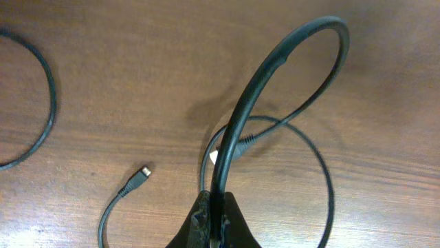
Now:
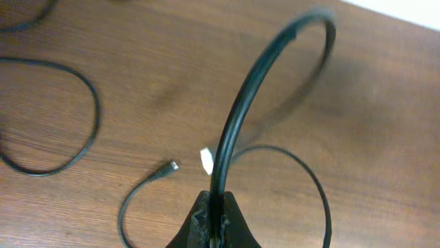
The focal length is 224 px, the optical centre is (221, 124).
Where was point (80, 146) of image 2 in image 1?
[38, 131]
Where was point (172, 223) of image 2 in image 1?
[157, 213]
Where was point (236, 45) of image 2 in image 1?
out of view
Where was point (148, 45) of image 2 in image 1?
out of view
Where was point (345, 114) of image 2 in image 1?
[371, 69]
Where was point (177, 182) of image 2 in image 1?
[160, 166]
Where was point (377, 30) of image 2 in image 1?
out of view
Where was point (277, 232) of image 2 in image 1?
[281, 216]
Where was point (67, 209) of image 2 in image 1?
[35, 204]
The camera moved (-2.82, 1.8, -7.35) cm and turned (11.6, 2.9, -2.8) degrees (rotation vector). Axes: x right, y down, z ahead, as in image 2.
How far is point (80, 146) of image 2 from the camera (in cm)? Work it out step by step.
Same point in image 1: (38, 131)
Lens distortion: small
With the camera's turn undone = (38, 131) rotated by (-11.6, -2.9, 2.8) degrees = (12, 169)
Shift in x = 12 − 80 = -68 px
Pixels from centre = 12 − 221 = -209 px
Depth = (focal length × move right − pixels from centre × move ahead) ÷ shift = (224 × (-2.82) − (-209) × (-7.35)) ÷ (-68) = (-631.68 − 1536.15) ÷ (-68) = -2167.83 ÷ (-68) = 31.9 cm
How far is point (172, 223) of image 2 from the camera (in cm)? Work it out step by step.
Same point in image 1: (157, 213)
Lens distortion: small
With the camera's turn undone = (157, 213) rotated by (-11.6, -2.9, 2.8) degrees = (131, 269)
Shift in y = 269 − 223 = 46 px
Pixels from centre = 269 − 124 = 145 px
Depth = (focal length × move down − pixels from centre × move ahead) ÷ shift = (224 × 1.8 − 145 × (-7.35)) ÷ 46 = (403.2 − (-1065.75)) ÷ 46 = 1468.95 ÷ 46 = 31.9 cm
